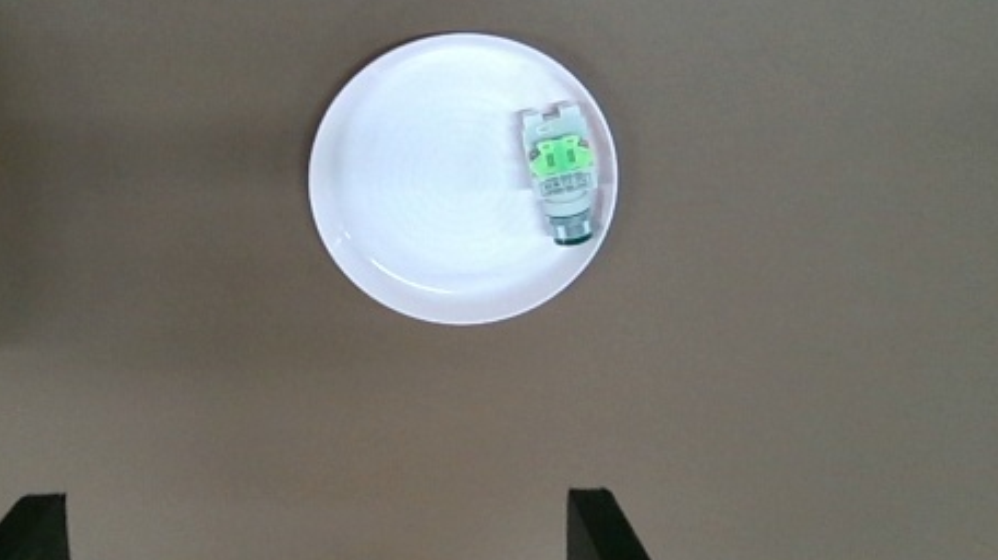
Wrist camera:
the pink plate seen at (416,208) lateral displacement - 4.1 centimeters right
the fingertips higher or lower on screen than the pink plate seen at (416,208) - lower
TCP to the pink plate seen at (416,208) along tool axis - 37.1 centimeters
